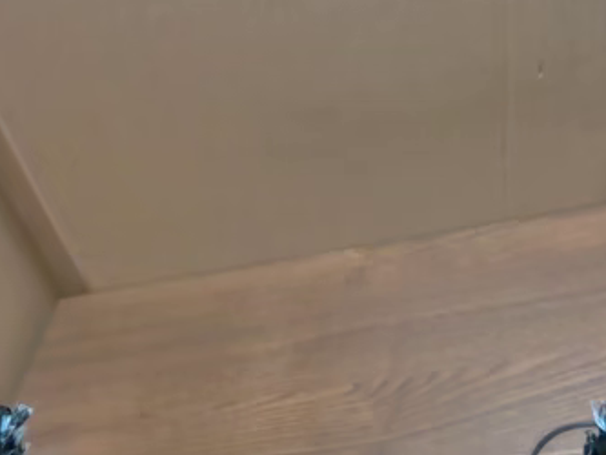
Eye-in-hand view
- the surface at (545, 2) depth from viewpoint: 27.3 inches
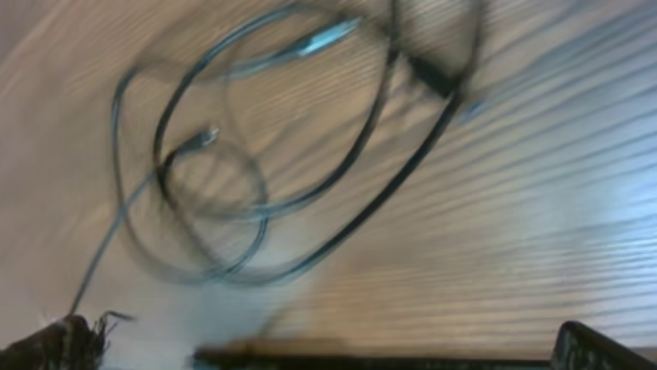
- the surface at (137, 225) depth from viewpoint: 18.1 inches
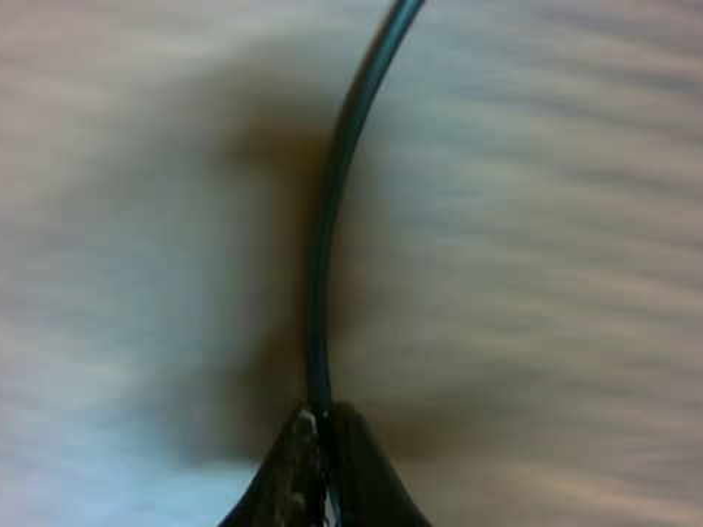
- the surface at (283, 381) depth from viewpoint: 3.7 inches
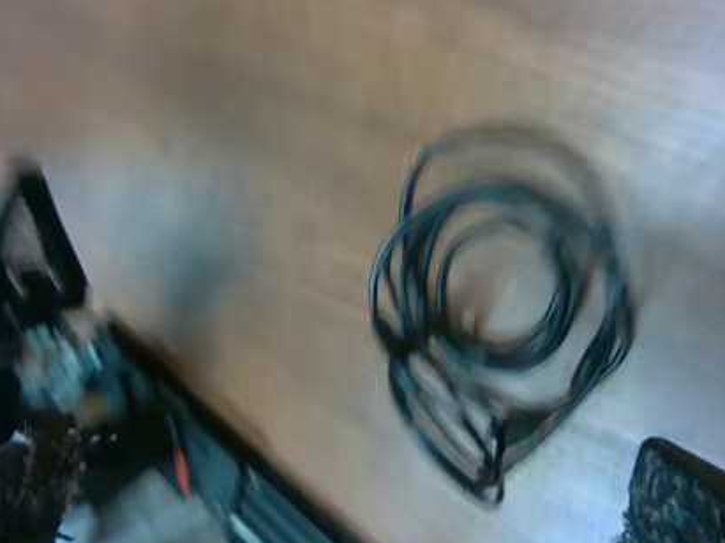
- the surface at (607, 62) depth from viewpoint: 11.0 inches
